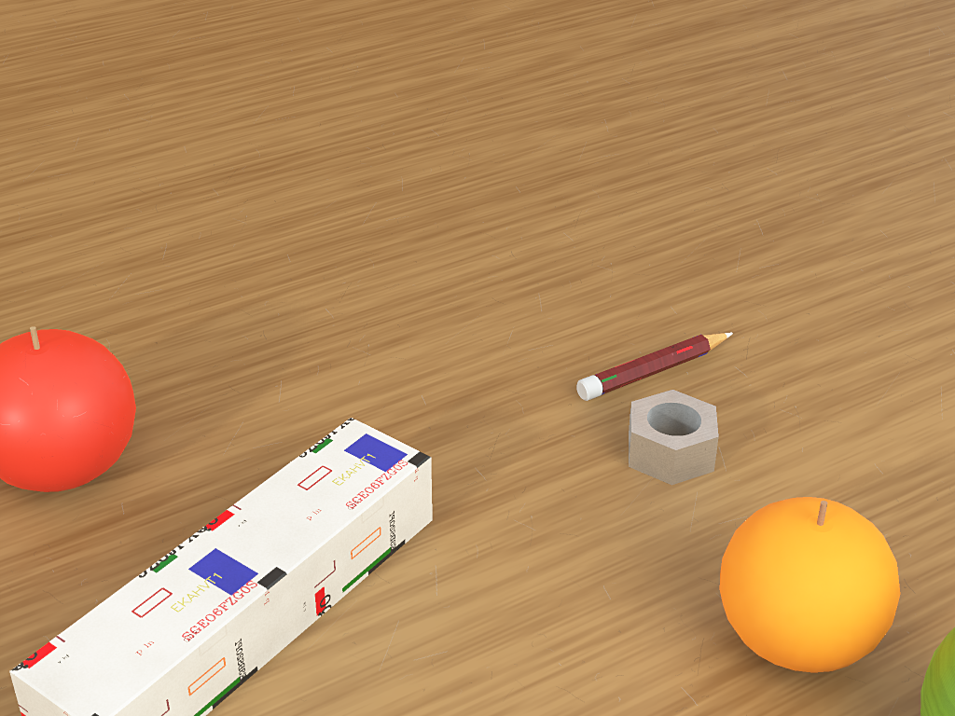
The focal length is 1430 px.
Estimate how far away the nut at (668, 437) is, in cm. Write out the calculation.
Real size ~ 3.9 cm
Edge pixels: (629, 437), (718, 437)
Apparent size = 718 - 629 = 89 px
Distance from the camera = focal length * real size / apparent size = 1430 * 3.9 / 89 = 62.7 cm
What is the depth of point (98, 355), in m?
0.616
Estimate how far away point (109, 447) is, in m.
0.613
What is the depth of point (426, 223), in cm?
82.6
